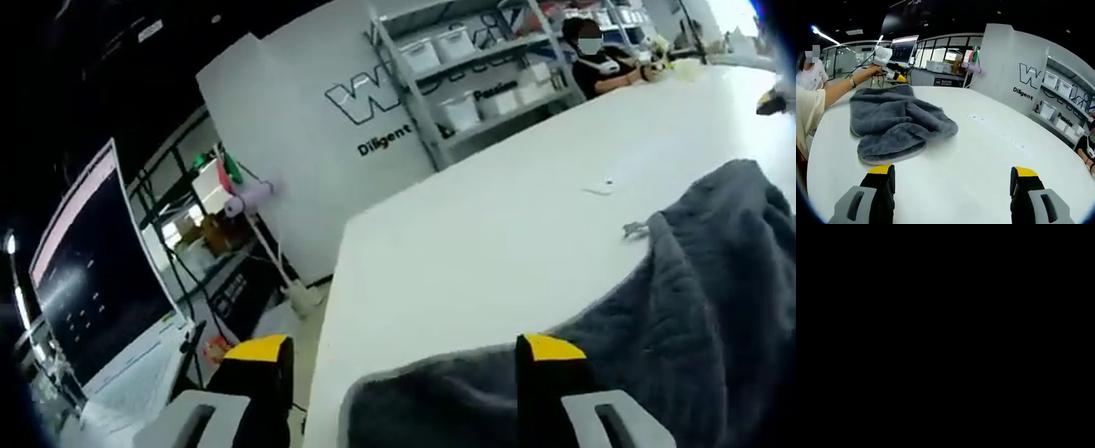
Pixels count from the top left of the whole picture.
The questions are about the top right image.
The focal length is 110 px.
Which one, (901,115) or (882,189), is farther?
(901,115)

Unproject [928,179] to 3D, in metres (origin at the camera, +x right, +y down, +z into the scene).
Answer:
(-0.030, 0.111, 0.148)

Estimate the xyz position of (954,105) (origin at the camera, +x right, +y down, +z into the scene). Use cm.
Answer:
(4.4, -3.2, 50.8)

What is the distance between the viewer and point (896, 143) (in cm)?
18.0

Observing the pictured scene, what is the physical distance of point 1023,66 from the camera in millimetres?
1814

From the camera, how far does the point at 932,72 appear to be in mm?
2228

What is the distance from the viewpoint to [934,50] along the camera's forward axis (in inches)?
195.29

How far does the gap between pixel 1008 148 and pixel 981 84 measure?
2.59 meters

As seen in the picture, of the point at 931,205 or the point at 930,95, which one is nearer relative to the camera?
the point at 931,205

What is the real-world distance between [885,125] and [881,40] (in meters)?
7.41

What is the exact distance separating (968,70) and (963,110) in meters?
2.06

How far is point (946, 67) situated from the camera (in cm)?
259.2

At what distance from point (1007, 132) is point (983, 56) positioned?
265.6 centimetres

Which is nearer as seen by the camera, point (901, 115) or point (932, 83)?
point (901, 115)

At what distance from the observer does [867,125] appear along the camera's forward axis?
0.603 feet

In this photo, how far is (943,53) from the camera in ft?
14.78

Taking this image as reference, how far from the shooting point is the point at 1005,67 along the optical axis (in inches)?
84.11
